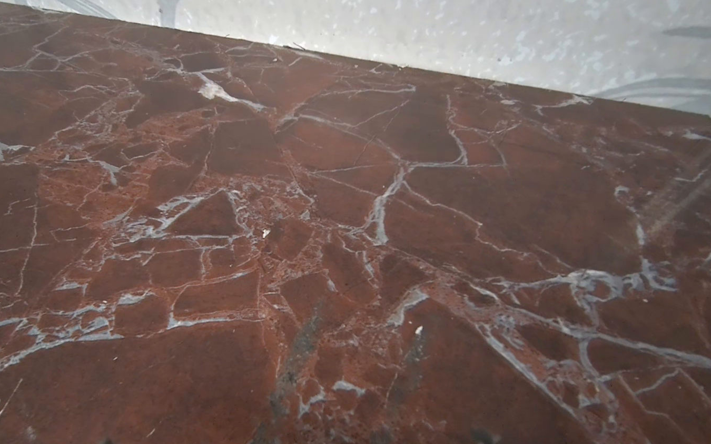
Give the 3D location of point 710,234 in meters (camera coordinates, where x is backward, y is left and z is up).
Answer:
(-0.282, -0.226, -0.010)

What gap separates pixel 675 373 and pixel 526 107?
0.229m

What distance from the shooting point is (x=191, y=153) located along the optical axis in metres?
0.252

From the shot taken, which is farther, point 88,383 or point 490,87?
point 490,87

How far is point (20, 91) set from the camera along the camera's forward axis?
27.0cm

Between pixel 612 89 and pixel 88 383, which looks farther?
pixel 612 89

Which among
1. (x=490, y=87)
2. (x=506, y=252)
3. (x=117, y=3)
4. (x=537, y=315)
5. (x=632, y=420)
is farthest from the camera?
(x=117, y=3)

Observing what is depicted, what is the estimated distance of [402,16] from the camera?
15.87 inches

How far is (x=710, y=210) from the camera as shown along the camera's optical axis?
0.300 meters

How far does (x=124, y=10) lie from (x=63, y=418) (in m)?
0.456

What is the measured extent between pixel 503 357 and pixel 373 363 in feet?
0.219

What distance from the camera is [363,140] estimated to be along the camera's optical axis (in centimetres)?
29.4

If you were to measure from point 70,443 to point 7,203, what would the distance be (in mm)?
161

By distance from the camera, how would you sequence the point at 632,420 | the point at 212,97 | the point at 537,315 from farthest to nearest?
the point at 212,97, the point at 537,315, the point at 632,420

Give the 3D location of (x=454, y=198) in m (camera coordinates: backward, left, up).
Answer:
(-0.266, -0.065, 0.014)

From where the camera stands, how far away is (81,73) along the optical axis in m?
0.301

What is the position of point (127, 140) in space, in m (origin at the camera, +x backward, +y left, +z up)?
(-0.250, 0.174, 0.058)

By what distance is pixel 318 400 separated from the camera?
156 millimetres

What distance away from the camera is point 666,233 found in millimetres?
276

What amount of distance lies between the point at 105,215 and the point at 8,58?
245 mm

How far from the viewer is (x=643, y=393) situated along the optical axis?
0.632ft

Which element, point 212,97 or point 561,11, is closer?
point 212,97

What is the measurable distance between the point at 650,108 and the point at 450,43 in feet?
0.611
